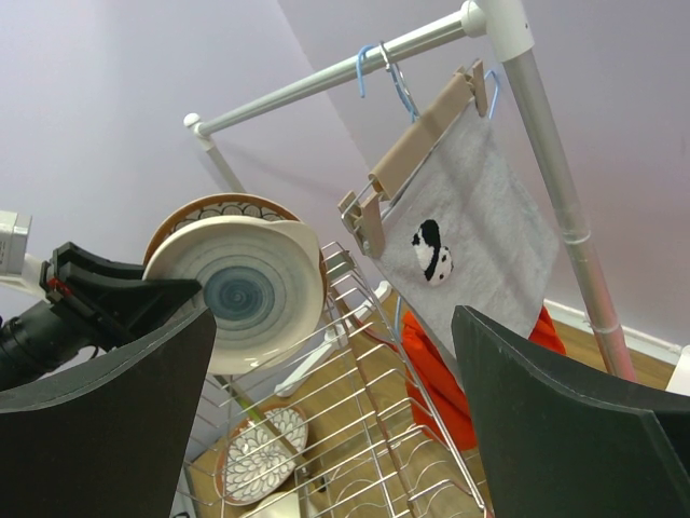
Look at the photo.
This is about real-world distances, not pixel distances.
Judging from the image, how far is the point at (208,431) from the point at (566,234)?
About 35.1 inches
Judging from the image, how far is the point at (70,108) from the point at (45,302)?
About 18.9 inches
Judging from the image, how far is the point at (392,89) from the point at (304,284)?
About 18.1 inches
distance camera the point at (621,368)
About 16.5 inches
